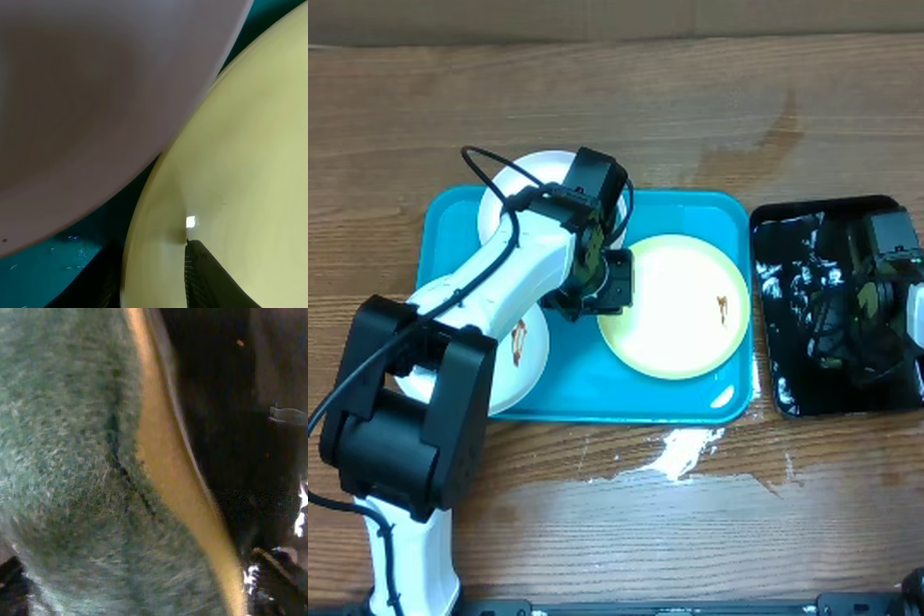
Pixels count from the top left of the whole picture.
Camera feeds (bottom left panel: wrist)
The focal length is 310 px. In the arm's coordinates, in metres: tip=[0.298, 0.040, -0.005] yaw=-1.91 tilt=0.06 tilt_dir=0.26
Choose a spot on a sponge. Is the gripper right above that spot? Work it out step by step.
Sponge: pixel (40, 438)
Going straight down, the gripper lands at: (148, 554)
Gap right in the picture ≈ -0.029 m
Gap up in the picture ≈ 0.040 m
Picture right, in the arm's axes = (cos(yaw), sin(yaw)) = (cos(-1.91), sin(-1.91)) = (-0.333, -0.943)
Picture up, in the arm's axes = (-sin(yaw), cos(yaw)) = (0.943, -0.333)
Move = gap right × picture right + gap up × picture up = -0.029 × (-0.333, -0.943) + 0.040 × (0.943, -0.333) = (0.047, 0.014) m
Goal = tip + move = (0.298, 0.040) + (0.047, 0.014) = (0.345, 0.054) m
Length of the move = √(0.047² + 0.014²) = 0.049 m
Lined up (within 0.02 m)? 0.049 ≥ 0.02, so no
